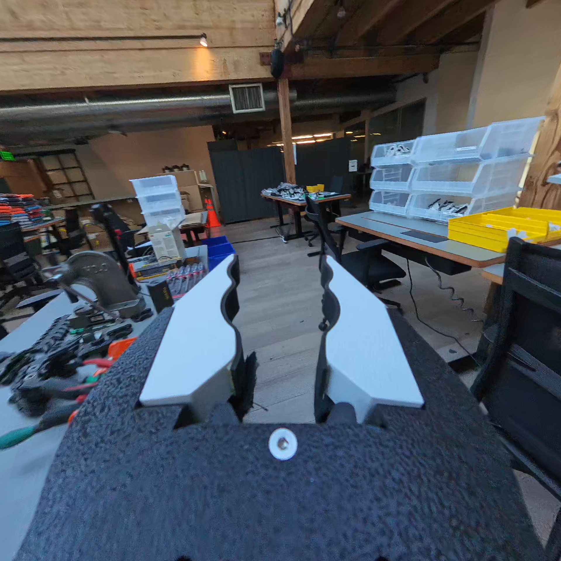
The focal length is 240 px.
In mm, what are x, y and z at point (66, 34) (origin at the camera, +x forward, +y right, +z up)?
(3774, -3432, 3952)

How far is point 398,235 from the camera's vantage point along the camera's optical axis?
1.402 m

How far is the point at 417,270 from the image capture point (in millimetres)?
2609

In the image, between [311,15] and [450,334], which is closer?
[450,334]

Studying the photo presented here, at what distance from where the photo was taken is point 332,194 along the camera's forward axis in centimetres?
341.1

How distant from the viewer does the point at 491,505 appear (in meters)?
0.045

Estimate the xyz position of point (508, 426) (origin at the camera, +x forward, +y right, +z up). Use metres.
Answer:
(0.711, 0.689, -0.442)

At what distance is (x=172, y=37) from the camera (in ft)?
13.514

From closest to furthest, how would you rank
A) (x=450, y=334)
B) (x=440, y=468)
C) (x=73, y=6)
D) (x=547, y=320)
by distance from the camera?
(x=440, y=468), (x=547, y=320), (x=450, y=334), (x=73, y=6)

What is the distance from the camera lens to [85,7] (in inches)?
146.98

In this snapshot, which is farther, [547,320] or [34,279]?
[34,279]

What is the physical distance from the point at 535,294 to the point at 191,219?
308.7 cm

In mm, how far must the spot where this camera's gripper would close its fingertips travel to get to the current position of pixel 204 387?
100

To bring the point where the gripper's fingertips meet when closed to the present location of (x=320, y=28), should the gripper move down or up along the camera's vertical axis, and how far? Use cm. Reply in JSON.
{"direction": "up", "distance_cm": 459.5}

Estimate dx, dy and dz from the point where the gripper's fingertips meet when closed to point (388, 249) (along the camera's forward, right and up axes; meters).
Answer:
(1.354, 0.689, 0.180)

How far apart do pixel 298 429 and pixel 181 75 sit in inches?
237.42

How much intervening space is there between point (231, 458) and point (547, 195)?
2067 millimetres

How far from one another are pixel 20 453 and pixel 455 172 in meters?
2.033

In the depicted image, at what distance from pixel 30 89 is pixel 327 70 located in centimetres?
536.8

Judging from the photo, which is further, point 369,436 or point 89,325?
point 89,325

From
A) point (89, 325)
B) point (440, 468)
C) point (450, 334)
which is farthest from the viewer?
point (450, 334)

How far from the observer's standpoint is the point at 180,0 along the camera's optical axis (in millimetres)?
3984

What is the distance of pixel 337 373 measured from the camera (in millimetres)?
69

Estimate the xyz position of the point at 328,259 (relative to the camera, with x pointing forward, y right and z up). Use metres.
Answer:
(0.126, 0.026, 0.012)

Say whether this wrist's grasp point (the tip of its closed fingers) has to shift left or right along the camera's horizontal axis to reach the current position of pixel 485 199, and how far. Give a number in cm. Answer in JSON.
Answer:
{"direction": "right", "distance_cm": 112.1}

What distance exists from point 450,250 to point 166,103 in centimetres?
585.0

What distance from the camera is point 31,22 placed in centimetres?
363.5
